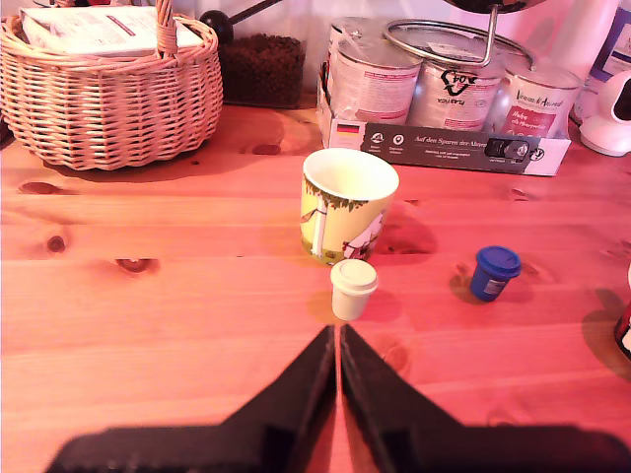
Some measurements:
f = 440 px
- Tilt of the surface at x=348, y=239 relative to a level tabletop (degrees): 89
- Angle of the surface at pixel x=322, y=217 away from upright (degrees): 1
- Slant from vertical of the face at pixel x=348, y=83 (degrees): 3
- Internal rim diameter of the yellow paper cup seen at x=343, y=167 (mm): 73
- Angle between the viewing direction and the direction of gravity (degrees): 50
